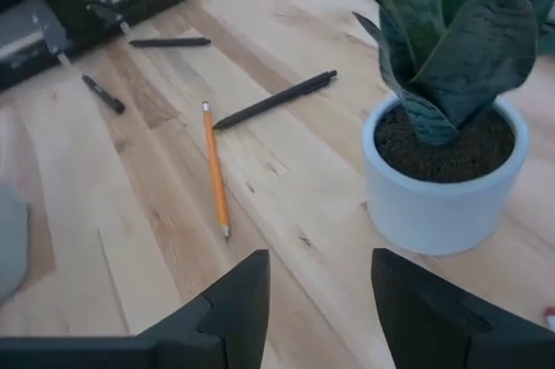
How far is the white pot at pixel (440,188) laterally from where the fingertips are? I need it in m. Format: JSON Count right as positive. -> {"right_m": 0.072}
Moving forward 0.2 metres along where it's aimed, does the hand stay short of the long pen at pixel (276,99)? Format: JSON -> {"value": true}
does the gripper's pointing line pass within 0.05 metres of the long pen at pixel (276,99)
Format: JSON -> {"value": true}
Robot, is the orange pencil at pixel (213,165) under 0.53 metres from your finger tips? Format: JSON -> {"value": true}
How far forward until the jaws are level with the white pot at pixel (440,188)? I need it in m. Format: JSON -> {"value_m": 0.089}
